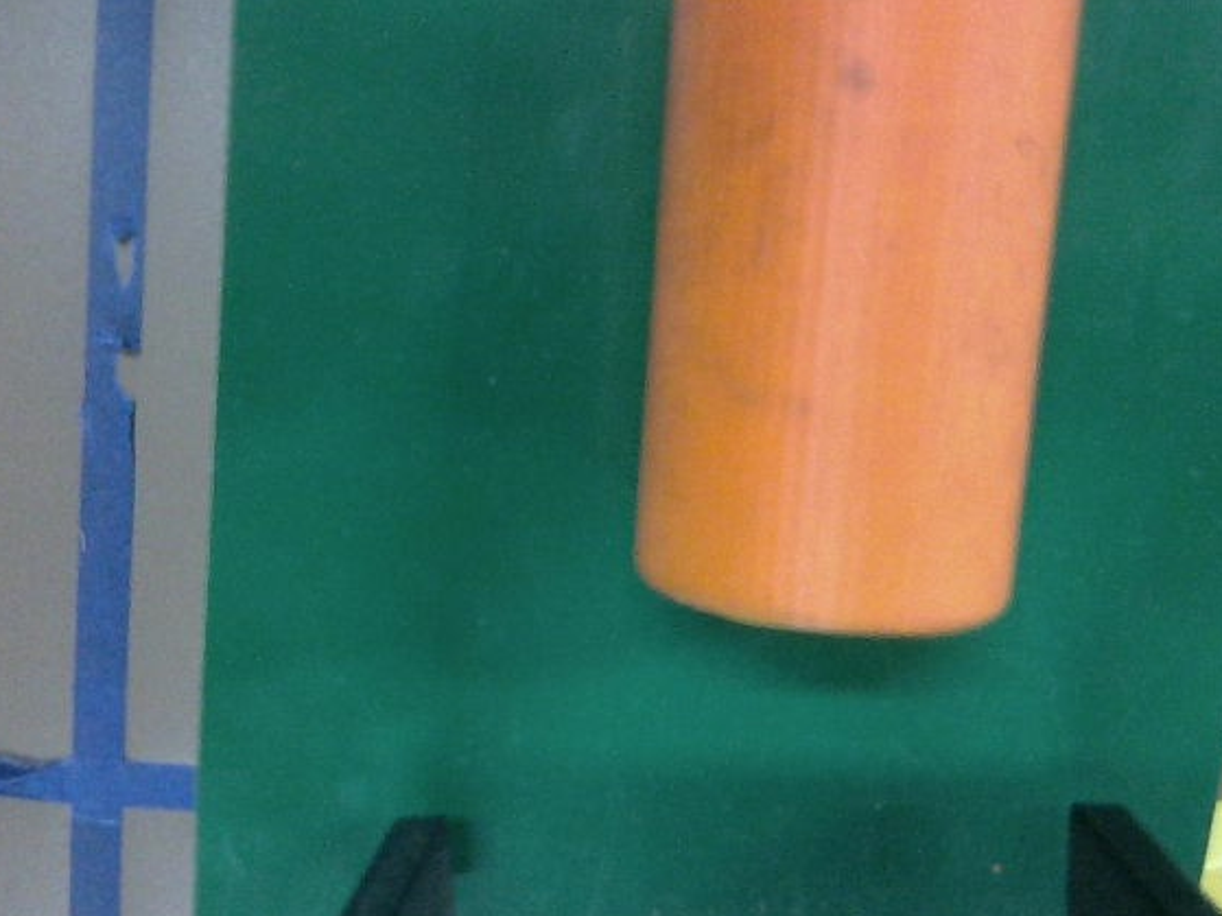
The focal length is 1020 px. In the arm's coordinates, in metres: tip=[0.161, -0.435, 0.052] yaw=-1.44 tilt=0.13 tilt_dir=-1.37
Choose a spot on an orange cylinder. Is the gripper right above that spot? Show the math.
Orange cylinder: pixel (871, 95)
Where the gripper would land: (752, 834)
Gap right in the image: about 0.006 m
Gap up in the image: about 0.102 m
Image right, in the arm's axes = (cos(yaw), sin(yaw)) = (cos(-1.44), sin(-1.44)) = (0.130, -0.991)
Image up, in the arm's axes = (-sin(yaw), cos(yaw)) = (0.991, 0.130)
Move = gap right * image right + gap up * image up = 0.006 * (0.130, -0.991) + 0.102 * (0.991, 0.130) = (0.102, 0.007) m
Goal = tip + move = (0.161, -0.435) + (0.102, 0.007) = (0.263, -0.428) m
Length of the move = sqrt(0.102^2 + 0.007^2) = 0.102 m
Lined up (within 0.02 m)? 0.102 >= 0.02, so no
